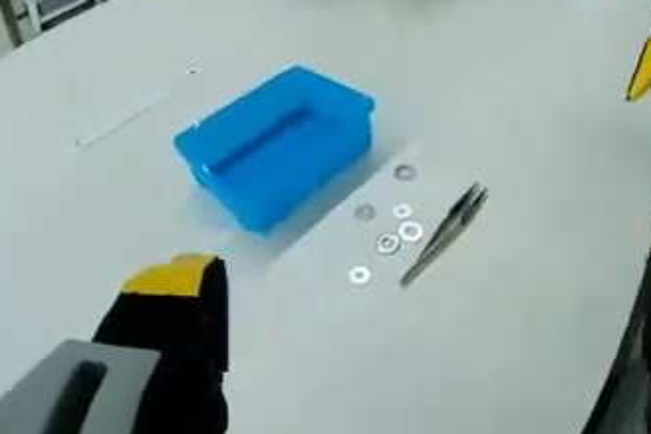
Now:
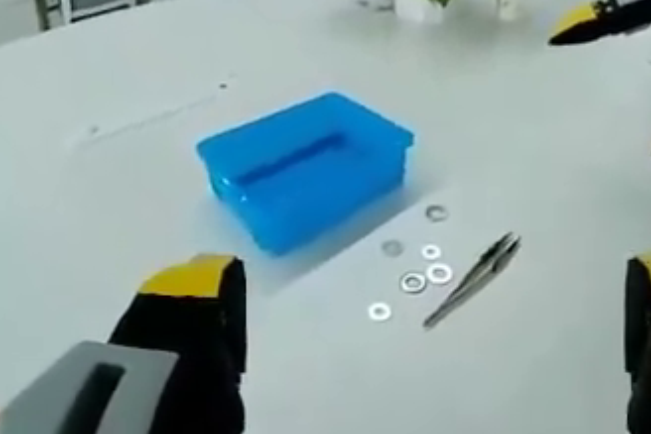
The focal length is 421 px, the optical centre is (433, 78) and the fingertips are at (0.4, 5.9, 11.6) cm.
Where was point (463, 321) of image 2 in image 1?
[436, 277]
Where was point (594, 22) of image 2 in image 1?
out of view
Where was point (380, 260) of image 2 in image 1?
[355, 225]
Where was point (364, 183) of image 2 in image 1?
[333, 153]
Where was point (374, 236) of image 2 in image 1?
[347, 203]
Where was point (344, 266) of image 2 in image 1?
[322, 235]
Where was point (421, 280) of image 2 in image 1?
[395, 240]
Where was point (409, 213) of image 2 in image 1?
[379, 175]
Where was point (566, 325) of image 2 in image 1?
[537, 272]
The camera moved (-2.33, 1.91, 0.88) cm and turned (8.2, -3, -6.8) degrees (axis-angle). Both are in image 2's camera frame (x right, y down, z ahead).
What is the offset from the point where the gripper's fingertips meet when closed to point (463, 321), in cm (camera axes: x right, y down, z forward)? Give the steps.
Match in image 1: (436, 277)
Lens distortion: too large to triangulate
Estimated depth ≈ 25.9 cm
Right of the camera ≈ 2.0 cm
Down from the camera ≈ 17.1 cm
From the fingertips = (right, down, depth) - fingertips = (2.0, 17.1, 25.9) - (0.4, 5.9, 11.6) = (1.6, 11.2, 14.3) cm
Would the fingertips close on that exact spot? no
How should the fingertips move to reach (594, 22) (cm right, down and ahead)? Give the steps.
Match in image 1: out of view, so can't triangulate
Estimated depth ≈ 31.6 cm
Right of the camera ≈ 12.8 cm
Down from the camera ≈ -4.4 cm
From the fingertips = (right, down, depth) - fingertips = (12.8, -4.4, 31.6) - (0.4, 5.9, 11.6) = (12.4, -10.3, 20.0) cm
Would the fingertips close on that exact spot? no
